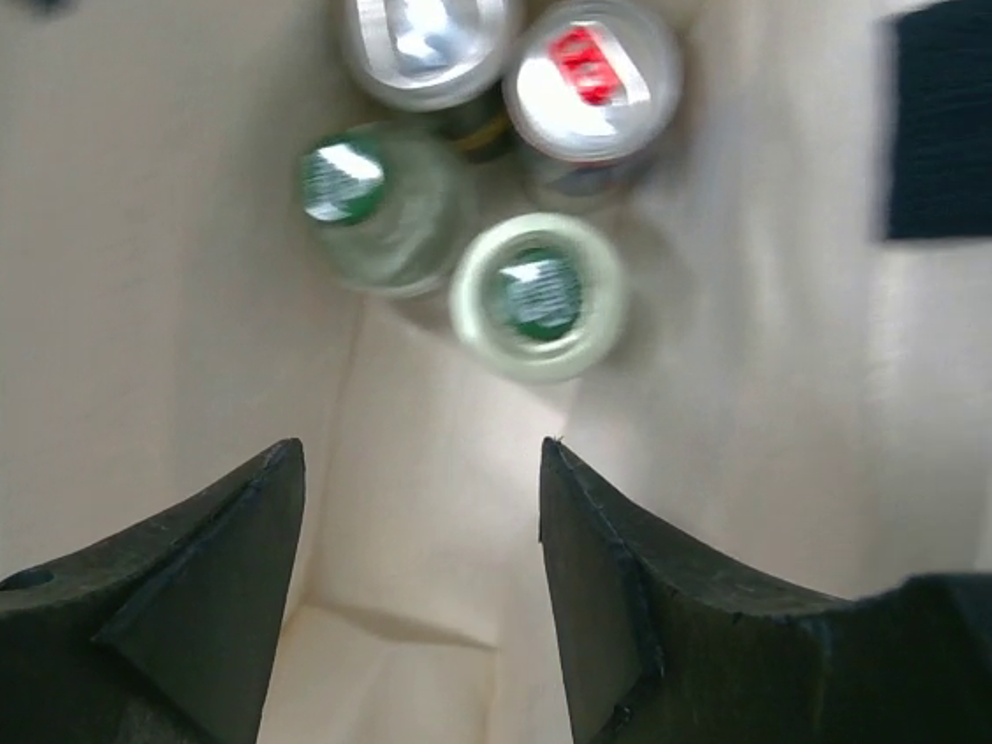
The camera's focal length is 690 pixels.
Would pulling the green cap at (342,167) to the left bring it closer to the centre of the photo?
No.
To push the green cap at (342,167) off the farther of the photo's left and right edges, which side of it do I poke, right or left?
Left.
